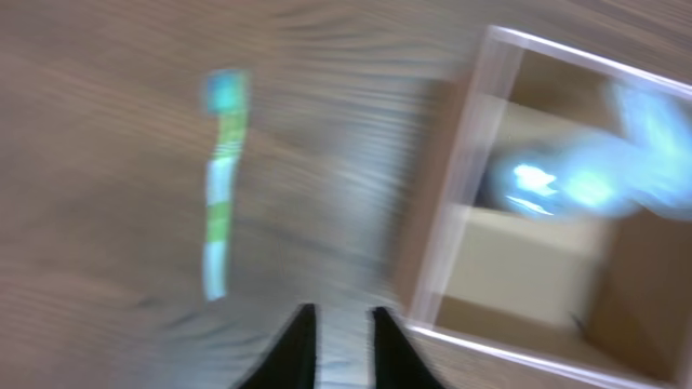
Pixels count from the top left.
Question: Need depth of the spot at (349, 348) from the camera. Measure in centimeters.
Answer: 30.8cm

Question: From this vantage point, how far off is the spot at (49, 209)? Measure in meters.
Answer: 0.290m

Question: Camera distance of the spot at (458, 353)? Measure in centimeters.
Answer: 31.3cm

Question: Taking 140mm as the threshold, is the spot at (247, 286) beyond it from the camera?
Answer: Yep

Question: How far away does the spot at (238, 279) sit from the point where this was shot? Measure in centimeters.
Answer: 30.0cm

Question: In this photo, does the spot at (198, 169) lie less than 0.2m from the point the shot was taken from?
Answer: Nope

